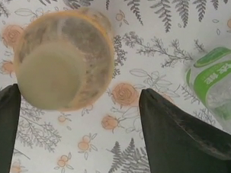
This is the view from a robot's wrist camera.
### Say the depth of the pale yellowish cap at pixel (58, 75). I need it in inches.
approx. 5.8 inches

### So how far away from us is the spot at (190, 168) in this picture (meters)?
approx. 0.086 meters

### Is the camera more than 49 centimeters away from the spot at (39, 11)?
nope

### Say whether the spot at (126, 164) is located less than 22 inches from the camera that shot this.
yep

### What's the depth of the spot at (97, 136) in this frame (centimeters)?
approx. 37.3 centimeters

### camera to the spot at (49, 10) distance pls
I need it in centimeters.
approx. 33.4 centimeters

